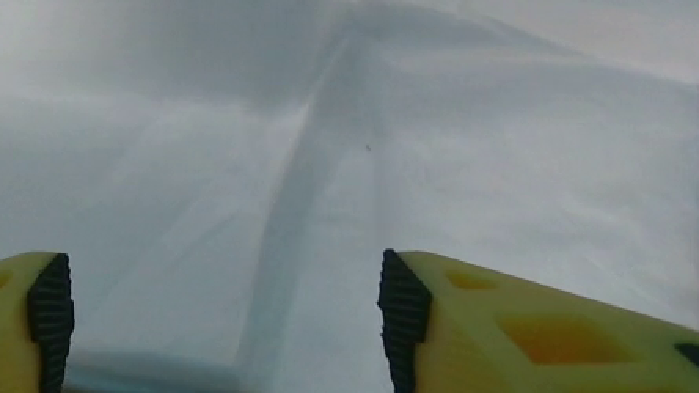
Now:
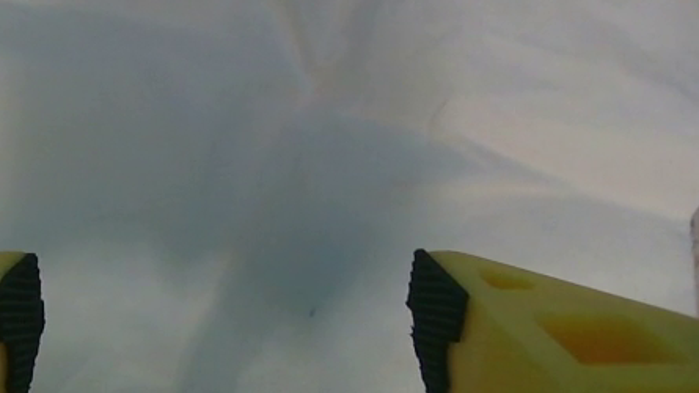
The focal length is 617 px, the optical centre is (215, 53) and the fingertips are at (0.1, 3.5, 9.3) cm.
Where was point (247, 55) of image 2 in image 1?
out of view
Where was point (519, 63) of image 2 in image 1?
out of view
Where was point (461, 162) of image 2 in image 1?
[487, 36]
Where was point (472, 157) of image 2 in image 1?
[496, 32]
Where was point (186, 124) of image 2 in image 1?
[264, 18]
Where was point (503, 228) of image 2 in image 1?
[526, 89]
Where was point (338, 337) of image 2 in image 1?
[391, 165]
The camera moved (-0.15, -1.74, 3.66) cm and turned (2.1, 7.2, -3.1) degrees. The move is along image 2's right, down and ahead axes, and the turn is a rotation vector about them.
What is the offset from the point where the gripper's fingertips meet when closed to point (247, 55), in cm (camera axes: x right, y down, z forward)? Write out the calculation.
In image 1: out of view, so can't triangulate
Depth ~ 12.7 cm
Right of the camera = (x - centre x) * depth / focal length = (247 - 215) * 12.7 / 617 = 0.7 cm
Down from the camera = (y - centre y) * depth / focal length = (55 - 53) * 12.7 / 617 = 0.0 cm
From the fingertips = (right, down, depth) - fingertips = (0.7, 0.0, 12.7) - (0.1, 3.5, 9.3) = (0.6, -3.5, 3.4) cm
Between the fingers? no
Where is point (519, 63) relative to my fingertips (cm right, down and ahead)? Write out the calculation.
In image 1: out of view, so can't triangulate
Depth ~ 13.2 cm
Right of the camera = (x - centre x) * depth / focal length = (519 - 215) * 13.2 / 617 = 6.5 cm
Down from the camera = (y - centre y) * depth / focal length = (63 - 53) * 13.2 / 617 = 0.2 cm
From the fingertips = (right, down, depth) - fingertips = (6.5, 0.2, 13.2) - (0.1, 3.5, 9.3) = (6.4, -3.3, 3.9) cm
Between the fingers? no
